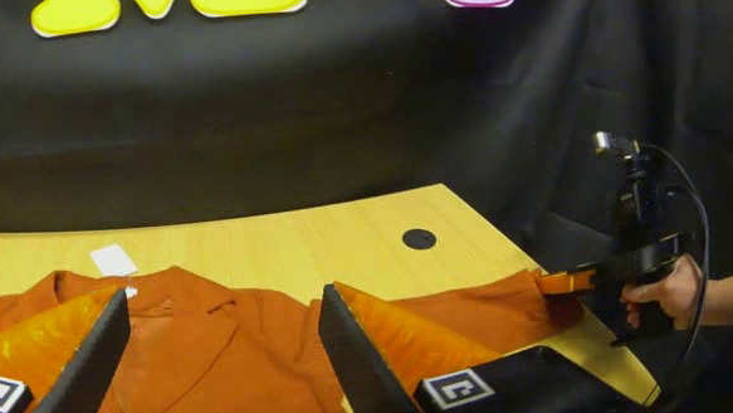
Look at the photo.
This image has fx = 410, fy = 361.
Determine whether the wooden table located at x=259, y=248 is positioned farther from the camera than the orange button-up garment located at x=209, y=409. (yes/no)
yes
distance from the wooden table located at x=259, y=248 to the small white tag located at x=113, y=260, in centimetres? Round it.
about 21 centimetres
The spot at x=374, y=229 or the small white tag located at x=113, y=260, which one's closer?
the small white tag located at x=113, y=260
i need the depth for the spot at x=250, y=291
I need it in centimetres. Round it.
about 48 centimetres
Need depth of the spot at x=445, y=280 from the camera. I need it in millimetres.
about 548 millimetres
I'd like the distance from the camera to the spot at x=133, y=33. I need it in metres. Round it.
about 0.37 metres
